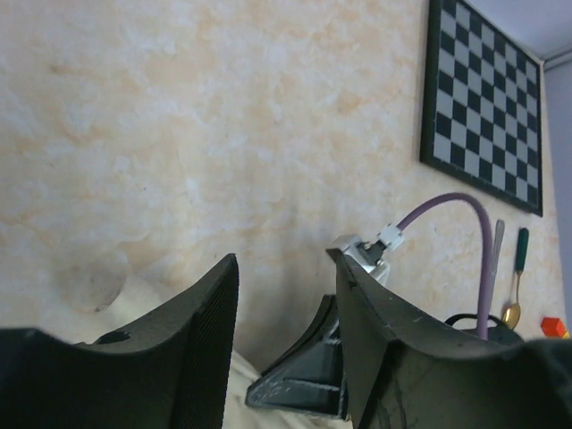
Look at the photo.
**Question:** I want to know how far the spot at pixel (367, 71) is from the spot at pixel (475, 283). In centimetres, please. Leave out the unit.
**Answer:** 35.9

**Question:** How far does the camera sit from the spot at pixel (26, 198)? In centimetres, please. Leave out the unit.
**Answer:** 30.1

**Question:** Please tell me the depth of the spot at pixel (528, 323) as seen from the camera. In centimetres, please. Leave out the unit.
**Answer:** 65.0

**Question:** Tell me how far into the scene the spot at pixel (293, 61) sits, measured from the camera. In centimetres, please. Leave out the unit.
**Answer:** 46.0

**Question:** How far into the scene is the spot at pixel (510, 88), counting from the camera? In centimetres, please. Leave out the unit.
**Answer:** 68.4

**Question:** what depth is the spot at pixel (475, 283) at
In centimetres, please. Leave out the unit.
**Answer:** 59.1

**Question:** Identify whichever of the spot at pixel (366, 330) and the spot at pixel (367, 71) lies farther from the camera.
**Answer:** spot at pixel (367, 71)

